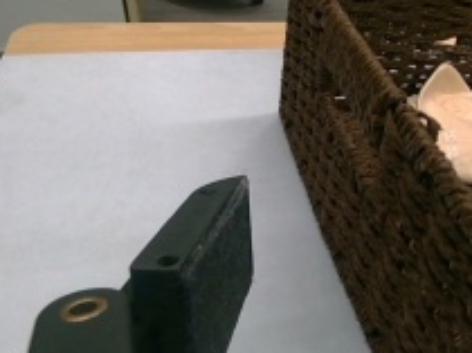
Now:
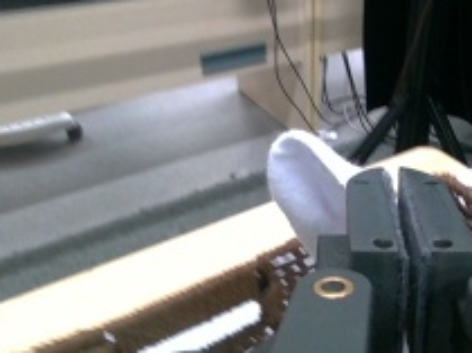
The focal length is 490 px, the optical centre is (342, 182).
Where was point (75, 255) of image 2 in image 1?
hidden
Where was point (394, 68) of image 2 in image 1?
out of view
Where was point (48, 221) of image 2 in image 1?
hidden
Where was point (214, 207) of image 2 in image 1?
hidden
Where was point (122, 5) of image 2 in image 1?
out of view
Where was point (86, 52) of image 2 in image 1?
out of view
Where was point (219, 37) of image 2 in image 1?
out of view
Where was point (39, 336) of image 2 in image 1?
hidden
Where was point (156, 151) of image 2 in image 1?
hidden
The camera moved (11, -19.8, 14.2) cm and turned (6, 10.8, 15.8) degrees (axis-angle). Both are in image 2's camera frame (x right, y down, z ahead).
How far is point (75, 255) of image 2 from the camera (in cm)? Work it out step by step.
Match in image 1: hidden, so can't triangulate
Depth by eye ≈ 128.3 cm
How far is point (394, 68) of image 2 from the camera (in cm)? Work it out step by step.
Match in image 1: out of view, so can't triangulate
Depth by eye ≈ 156.0 cm
